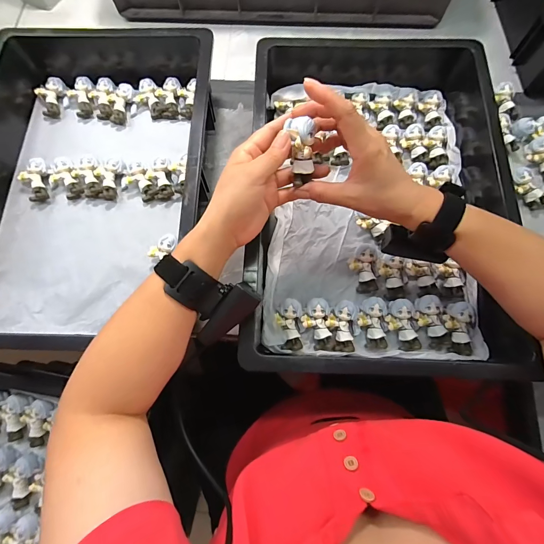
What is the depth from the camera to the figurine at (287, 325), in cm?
38.3
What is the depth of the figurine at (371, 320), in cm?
38.6
